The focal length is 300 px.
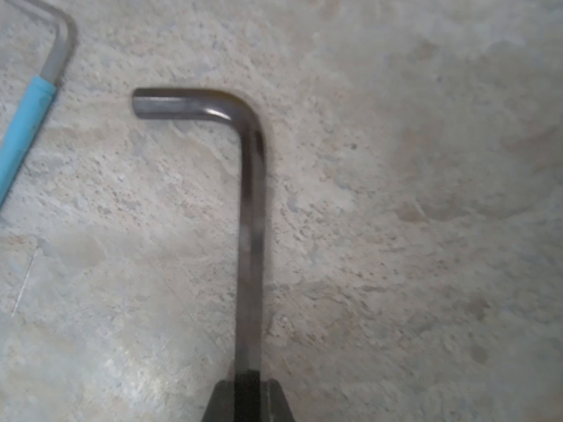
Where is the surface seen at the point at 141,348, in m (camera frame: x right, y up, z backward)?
(-0.047, -0.043, -0.095)

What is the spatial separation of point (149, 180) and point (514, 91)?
0.123 meters

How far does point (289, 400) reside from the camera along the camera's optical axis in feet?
0.320

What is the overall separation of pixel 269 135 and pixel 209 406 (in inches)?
3.03

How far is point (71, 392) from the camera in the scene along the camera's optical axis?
9.3cm

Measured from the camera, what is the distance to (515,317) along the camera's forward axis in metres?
0.103

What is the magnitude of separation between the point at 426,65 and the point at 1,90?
0.148 meters

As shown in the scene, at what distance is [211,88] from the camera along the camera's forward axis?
10.2 cm

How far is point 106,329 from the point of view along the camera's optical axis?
0.095 m

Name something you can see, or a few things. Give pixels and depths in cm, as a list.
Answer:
- black steel L-shaped hex key (250, 216): 9.4 cm

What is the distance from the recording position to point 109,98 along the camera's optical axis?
0.100 meters

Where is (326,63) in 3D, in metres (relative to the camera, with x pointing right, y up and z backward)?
(0.014, 0.046, -0.105)

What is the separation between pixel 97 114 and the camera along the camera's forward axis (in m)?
0.099

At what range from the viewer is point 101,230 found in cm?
9.7

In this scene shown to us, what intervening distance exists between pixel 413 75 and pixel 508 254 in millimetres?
61
